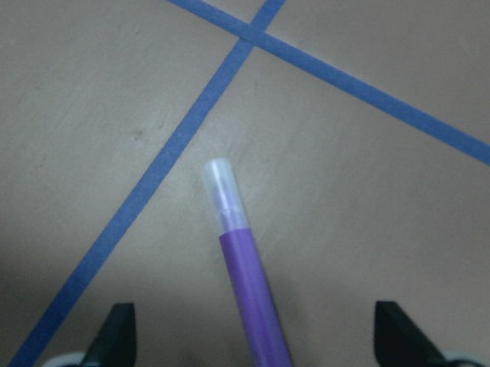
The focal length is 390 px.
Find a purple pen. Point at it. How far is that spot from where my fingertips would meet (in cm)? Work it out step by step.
Where the fingertips would meet: at (257, 306), depth: about 16.0 cm
Purple pen: at (253, 297), depth: about 17.4 cm
Ahead = object depth - fingertip depth = 17.4 - 16.0 = 1.4 cm
Right of the fingertips: about 0.0 cm
Down from the fingertips: about 0.1 cm
Distance = sqrt(ahead^2 + right^2 + down^2) = sqrt(1.4^2 + 0.0^2 + 0.1^2) = 1.4 cm
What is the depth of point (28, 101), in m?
0.218
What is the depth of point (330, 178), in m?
0.194
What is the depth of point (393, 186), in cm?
19.1
